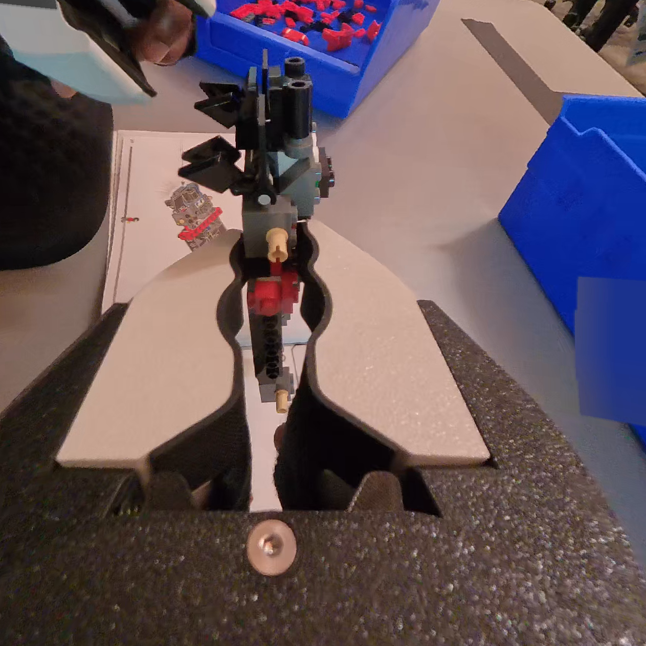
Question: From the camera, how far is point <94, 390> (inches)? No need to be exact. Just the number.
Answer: 3

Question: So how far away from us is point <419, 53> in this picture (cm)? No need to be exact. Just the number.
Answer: 46

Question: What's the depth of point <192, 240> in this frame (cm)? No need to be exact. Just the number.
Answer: 25

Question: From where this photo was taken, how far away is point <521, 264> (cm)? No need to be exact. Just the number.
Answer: 33

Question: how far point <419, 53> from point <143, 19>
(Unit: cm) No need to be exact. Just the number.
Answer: 41

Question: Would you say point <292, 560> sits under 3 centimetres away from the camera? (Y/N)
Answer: N

